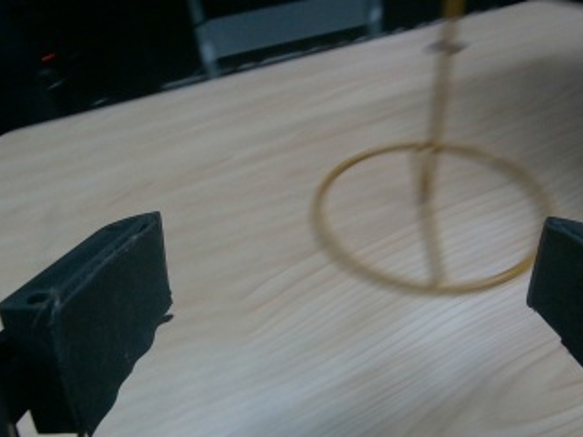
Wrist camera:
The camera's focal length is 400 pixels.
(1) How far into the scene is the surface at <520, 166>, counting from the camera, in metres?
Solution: 0.300 metres
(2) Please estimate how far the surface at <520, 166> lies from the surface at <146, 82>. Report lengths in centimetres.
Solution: 171.2 centimetres
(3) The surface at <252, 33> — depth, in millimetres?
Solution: 1713 millimetres
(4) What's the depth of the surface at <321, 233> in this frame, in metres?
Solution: 0.275 metres
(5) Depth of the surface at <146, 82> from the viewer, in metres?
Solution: 1.717 metres
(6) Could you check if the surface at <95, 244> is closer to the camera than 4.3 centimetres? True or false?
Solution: false
